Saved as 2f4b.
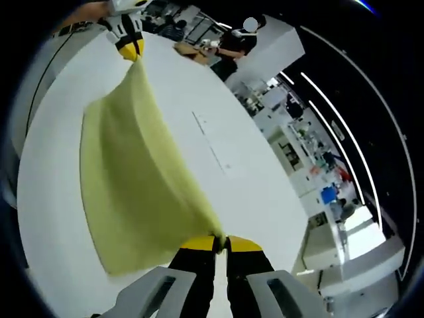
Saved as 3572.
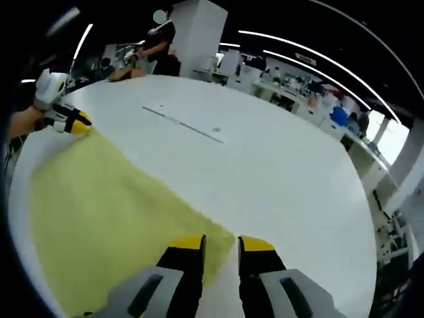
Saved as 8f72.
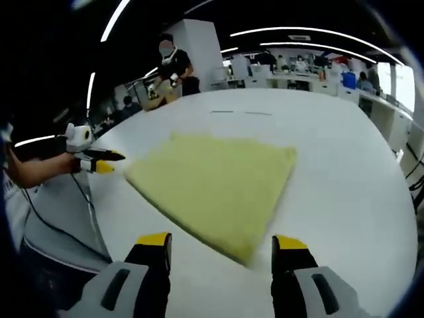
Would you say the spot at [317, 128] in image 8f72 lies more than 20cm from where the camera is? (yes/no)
Yes
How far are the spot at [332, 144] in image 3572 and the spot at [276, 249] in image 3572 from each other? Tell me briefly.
Approximately 61.6cm.
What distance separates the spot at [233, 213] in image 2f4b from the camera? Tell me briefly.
Around 37.3cm.
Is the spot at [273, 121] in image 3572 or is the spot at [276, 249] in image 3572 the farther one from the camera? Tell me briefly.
Probably the spot at [273, 121] in image 3572.
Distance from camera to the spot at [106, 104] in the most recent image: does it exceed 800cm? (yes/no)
No
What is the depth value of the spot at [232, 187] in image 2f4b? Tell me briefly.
Roughly 42.9cm.
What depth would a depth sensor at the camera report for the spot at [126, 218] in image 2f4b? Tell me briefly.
15.3cm or so.
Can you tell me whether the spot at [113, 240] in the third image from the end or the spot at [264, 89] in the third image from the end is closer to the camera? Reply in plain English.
the spot at [113, 240] in the third image from the end
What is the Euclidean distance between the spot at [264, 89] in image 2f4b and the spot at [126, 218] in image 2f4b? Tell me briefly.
About 280.6cm apart.
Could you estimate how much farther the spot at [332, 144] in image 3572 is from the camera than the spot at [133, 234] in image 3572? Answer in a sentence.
The spot at [332, 144] in image 3572 is farther by 37.4cm.
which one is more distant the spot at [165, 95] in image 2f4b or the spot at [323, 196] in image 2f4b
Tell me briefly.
The spot at [323, 196] in image 2f4b, by depth.
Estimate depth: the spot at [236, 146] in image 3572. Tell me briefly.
27.0cm or so.
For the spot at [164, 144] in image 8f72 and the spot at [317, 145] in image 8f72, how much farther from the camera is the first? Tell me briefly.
Estimated 15.4cm.
